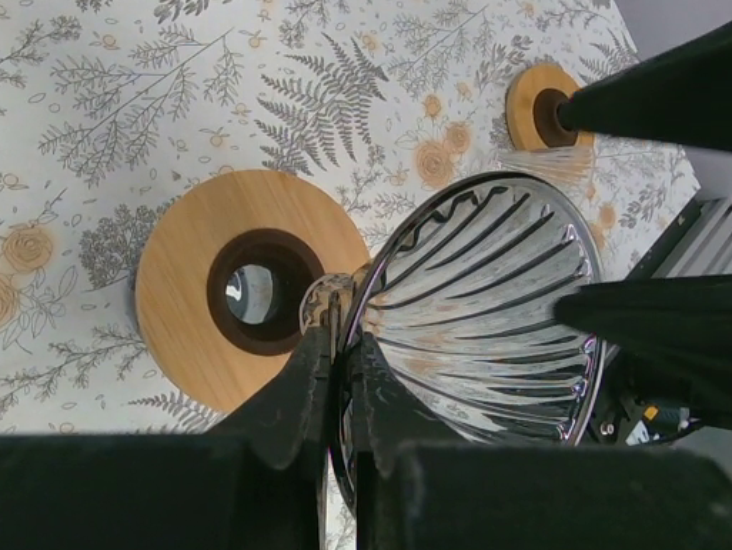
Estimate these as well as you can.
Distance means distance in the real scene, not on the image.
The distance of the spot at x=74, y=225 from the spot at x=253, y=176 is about 160 millimeters.
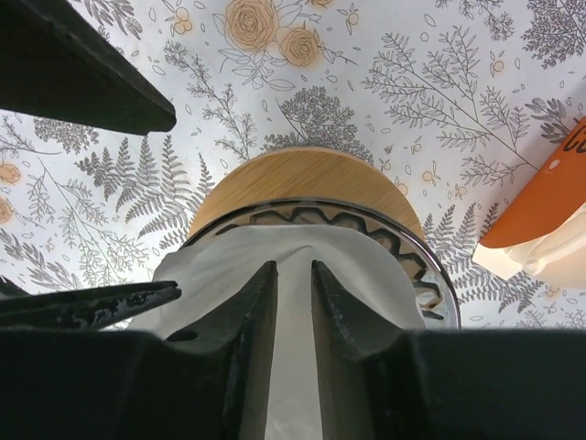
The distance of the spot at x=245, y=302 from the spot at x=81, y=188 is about 287 millimeters.
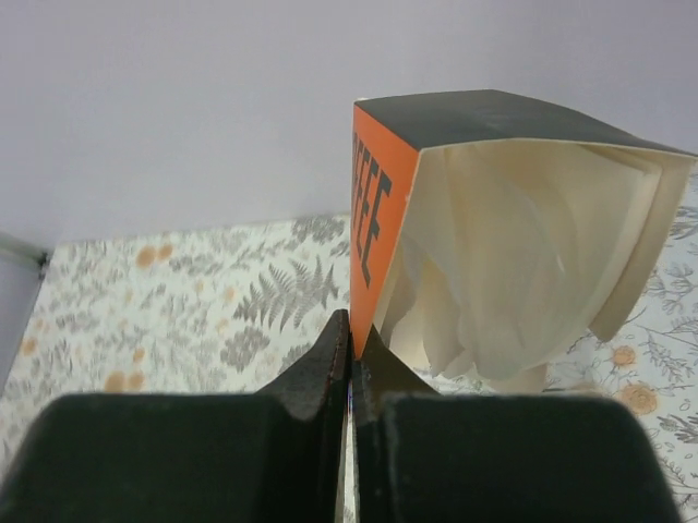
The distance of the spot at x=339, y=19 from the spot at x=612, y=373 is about 392 millimeters.
